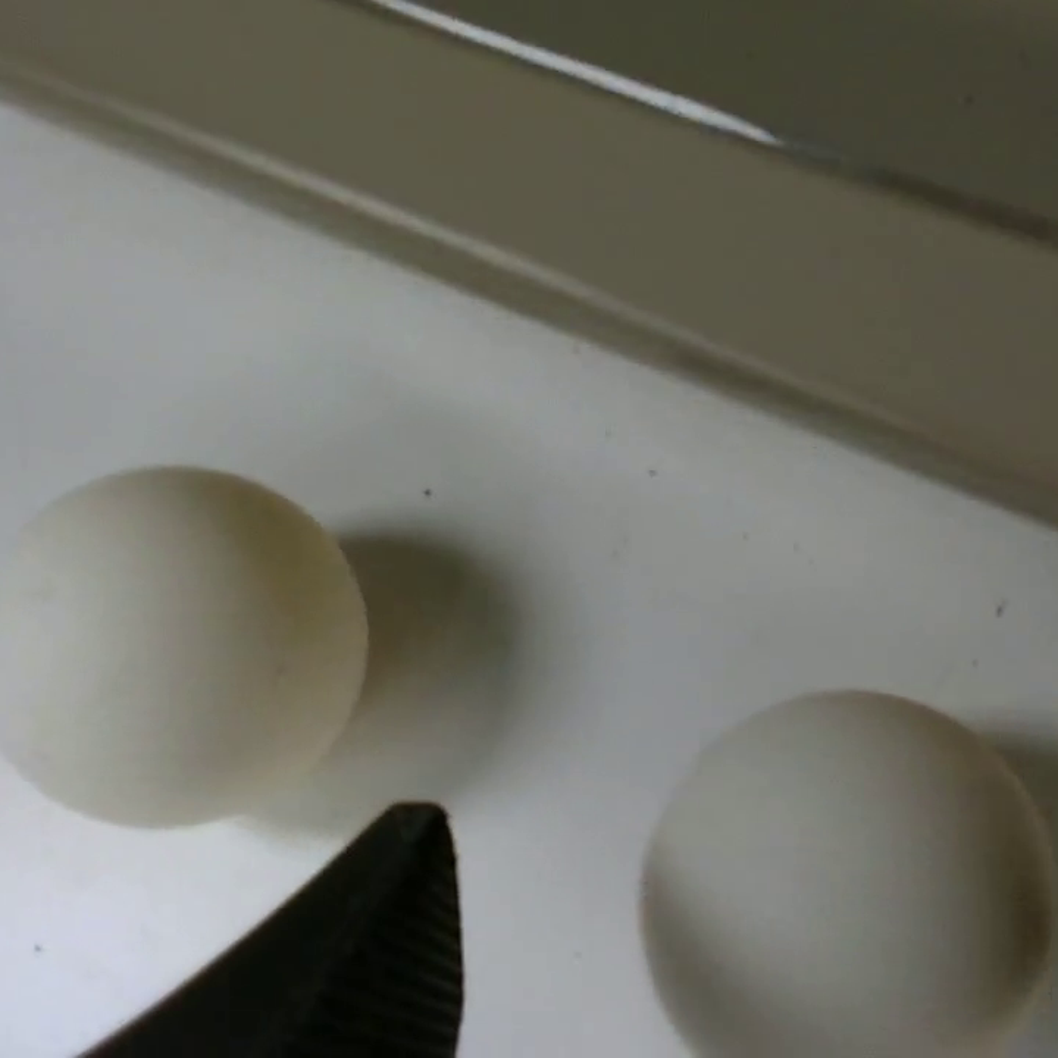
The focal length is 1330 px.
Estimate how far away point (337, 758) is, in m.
0.163
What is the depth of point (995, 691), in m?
0.157
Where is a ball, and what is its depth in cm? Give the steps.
Location: (174, 644)
Edges: (116, 821), (232, 475)
Apparent size = sqrt((232 - 116)^2 + (821 - 475)^2) = 365 px
Real size ≈ 3.7 cm
Depth = focal length * real size / apparent size = 1330 * 3.7 / 365 = 13.5 cm
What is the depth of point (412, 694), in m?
0.165
